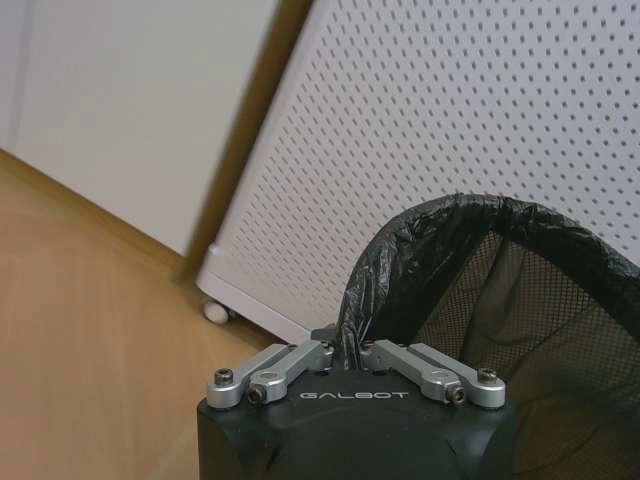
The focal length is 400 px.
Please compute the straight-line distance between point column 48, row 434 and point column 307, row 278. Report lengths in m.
approx 0.409 metres
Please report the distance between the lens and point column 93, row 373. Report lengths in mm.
Depth: 587 millimetres.
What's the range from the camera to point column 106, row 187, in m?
It's roughly 0.781 metres from the lens.
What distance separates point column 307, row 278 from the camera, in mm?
Around 672 millimetres.
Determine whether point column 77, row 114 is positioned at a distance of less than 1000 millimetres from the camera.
Yes.
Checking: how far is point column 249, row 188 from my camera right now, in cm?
66.2 centimetres, roughly.
